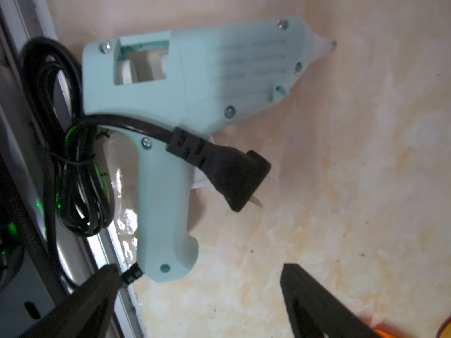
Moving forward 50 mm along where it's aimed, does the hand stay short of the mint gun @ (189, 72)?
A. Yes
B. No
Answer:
B
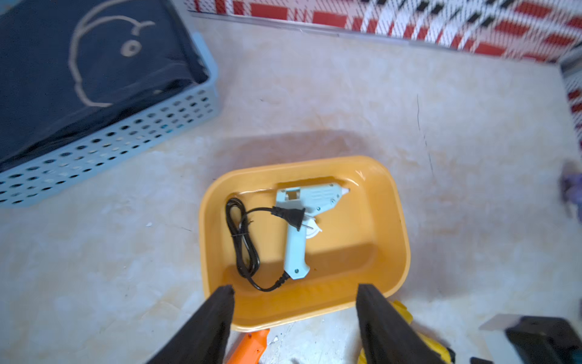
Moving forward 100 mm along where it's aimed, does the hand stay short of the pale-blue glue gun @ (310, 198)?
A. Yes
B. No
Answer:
A
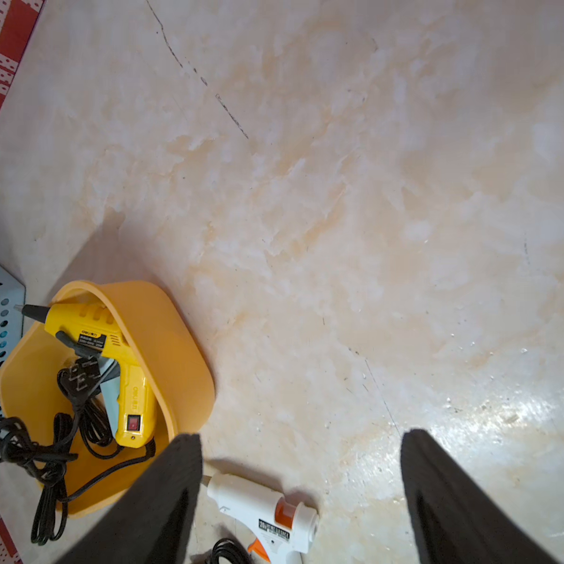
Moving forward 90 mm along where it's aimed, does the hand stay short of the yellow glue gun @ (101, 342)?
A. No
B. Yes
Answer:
B
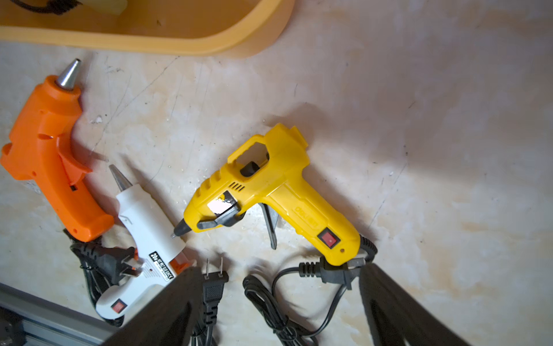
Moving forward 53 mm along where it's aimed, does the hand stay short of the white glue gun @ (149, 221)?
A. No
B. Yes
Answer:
B
